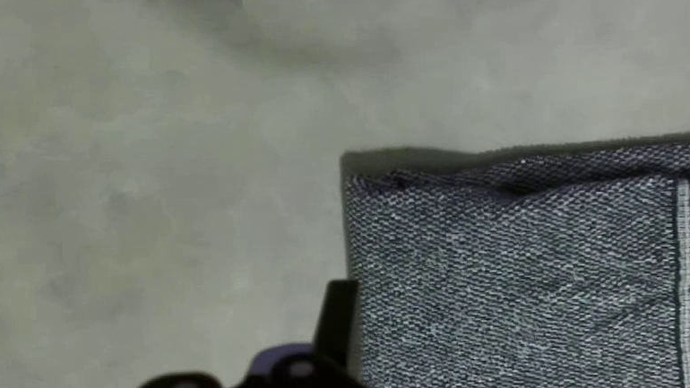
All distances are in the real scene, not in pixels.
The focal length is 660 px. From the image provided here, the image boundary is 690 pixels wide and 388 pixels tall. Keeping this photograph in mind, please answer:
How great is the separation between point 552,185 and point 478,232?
59 millimetres

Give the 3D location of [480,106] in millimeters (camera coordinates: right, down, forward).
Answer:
(80, -51, 381)

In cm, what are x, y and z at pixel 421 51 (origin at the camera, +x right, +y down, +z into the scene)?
(4.4, -8.2, 37.9)

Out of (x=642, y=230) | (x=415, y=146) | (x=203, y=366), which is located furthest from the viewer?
(x=203, y=366)

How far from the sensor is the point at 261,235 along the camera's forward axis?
1.351 feet

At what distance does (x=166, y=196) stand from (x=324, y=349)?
0.308m

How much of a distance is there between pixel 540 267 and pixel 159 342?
0.810 feet

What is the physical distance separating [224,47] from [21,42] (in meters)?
0.115

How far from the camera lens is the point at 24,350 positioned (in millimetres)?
445

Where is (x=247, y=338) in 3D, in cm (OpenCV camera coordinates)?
(-6.2, 9.3, 42.7)

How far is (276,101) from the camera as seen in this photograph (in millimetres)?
395

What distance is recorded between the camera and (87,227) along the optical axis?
42.2cm

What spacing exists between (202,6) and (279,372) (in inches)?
12.30

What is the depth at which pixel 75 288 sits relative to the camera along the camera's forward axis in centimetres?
43.2

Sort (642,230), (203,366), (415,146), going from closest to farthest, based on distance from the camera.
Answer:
(642,230)
(415,146)
(203,366)

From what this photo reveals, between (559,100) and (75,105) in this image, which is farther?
(75,105)

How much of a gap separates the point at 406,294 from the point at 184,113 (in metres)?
0.168

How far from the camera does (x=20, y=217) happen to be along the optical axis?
0.425 metres

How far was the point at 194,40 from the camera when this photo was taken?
39.1 centimetres

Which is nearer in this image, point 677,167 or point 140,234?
point 677,167

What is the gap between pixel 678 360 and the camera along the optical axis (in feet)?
1.173

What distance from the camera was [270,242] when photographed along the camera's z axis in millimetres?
412

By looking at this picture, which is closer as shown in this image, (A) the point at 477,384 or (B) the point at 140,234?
(A) the point at 477,384
